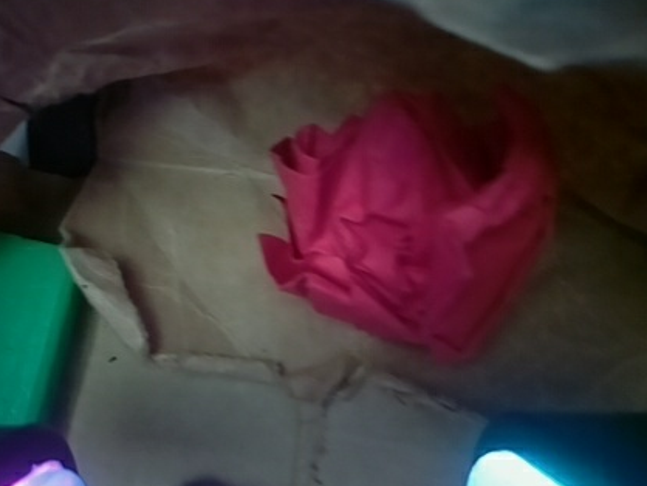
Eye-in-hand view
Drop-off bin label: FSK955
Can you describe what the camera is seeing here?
A crumpled pinkish-red item lies on creased brown material that looks like paper or cardboard. A green object sits at the left edge, and bright glows show on the dark gripper tips in the bottom corners. The scene is dim and a little blurry.
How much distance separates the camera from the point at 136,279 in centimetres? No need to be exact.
11 centimeters.
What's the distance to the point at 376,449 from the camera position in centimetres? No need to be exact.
11 centimeters.
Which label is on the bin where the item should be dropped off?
The drop-off bin label is FSK955.
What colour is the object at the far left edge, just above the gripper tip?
It is green.
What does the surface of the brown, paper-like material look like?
It is creased and wrinkled, with a ragged, torn-looking edge.
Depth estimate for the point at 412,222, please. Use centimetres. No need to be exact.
9 centimeters.
